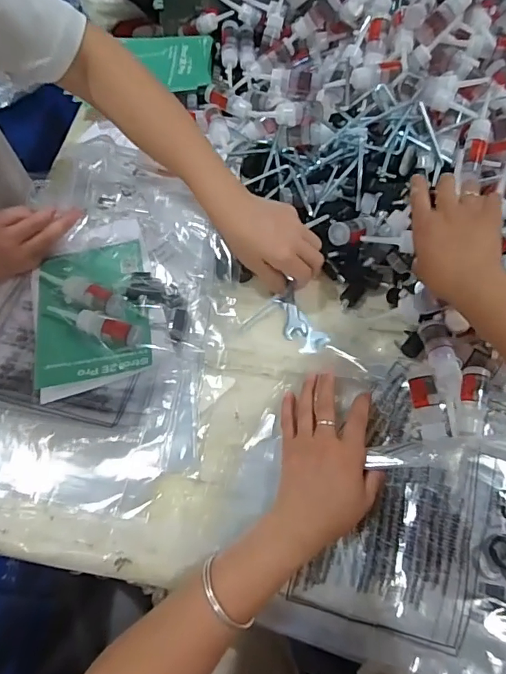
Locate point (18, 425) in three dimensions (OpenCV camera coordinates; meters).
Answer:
(-0.239, 0.090, 0.479)

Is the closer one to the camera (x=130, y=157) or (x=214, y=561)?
(x=214, y=561)

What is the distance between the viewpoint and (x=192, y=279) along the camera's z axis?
0.55 m

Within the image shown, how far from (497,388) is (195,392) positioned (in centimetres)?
31.7

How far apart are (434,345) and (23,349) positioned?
0.44m

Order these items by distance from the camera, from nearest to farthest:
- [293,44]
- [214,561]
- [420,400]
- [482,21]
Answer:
1. [214,561]
2. [420,400]
3. [482,21]
4. [293,44]

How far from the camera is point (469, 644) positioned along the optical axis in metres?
0.41

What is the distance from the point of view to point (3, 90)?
3.979 ft

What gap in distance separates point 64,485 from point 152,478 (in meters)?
0.09

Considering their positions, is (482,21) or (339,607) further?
(482,21)

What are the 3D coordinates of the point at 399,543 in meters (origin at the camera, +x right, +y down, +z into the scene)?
(0.136, 0.191, 0.435)

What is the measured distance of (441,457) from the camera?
0.46m

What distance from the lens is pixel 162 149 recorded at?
1.646 ft

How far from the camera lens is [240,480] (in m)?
0.46

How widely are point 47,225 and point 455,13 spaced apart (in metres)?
0.57

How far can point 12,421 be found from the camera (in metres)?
0.48

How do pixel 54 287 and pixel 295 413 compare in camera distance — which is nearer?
pixel 295 413

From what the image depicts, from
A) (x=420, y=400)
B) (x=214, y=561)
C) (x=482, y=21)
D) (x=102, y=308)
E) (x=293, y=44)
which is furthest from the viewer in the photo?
(x=293, y=44)

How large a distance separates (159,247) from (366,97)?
330 millimetres

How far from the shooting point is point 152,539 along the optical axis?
0.44m

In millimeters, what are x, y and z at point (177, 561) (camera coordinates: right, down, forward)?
(-70, 208, 436)

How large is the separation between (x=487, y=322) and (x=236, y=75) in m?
0.56

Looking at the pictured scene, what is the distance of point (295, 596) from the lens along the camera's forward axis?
1.394ft
